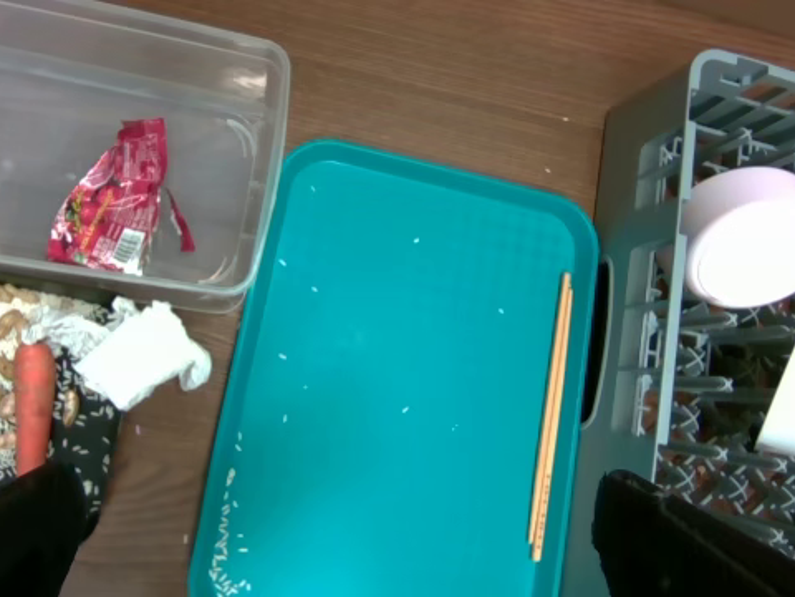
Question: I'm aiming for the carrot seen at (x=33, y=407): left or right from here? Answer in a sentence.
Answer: The carrot seen at (x=33, y=407) is positioned to the gripper's left.

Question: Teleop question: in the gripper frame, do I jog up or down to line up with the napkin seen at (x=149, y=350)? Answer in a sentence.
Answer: To aim directly at the napkin seen at (x=149, y=350), the end effector must shift, in its own frame, down.

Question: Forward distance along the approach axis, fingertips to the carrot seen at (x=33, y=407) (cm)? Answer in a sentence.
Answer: Moving straight along its axis, the tool tip reaches the level of the carrot seen at (x=33, y=407) after 24.8 cm.

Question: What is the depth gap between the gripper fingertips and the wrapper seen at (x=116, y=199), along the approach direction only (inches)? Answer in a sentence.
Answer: The remaining forward travel before the fingers are even with the wrapper seen at (x=116, y=199) is 13.5 in.

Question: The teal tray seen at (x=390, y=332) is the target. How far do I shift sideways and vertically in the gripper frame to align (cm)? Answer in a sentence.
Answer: The alignment correction needed for the teal tray seen at (x=390, y=332) in the end effector's frame is 4.3 cm to the right and 15.9 cm down.

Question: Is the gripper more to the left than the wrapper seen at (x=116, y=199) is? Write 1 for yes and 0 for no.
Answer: 0

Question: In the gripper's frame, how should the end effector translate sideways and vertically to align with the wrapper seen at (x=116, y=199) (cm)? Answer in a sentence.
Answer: Aligning the claw with the wrapper seen at (x=116, y=199) in gripper coordinates takes 17.6 cm to the left and 4.3 cm down.

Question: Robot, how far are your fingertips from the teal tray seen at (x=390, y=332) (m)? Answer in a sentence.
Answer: The separation between the fingertips and the teal tray seen at (x=390, y=332) measures 0.375 m.

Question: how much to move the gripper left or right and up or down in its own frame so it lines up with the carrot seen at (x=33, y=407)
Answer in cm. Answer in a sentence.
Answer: The alignment correction needed for the carrot seen at (x=33, y=407) in the gripper's own frame is 22.6 cm to the left and 17.3 cm down.

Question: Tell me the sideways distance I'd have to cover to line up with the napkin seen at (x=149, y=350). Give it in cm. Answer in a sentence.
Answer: The left/right displacement of the napkin seen at (x=149, y=350) relative to the tool tip is 13.5 cm to the left.

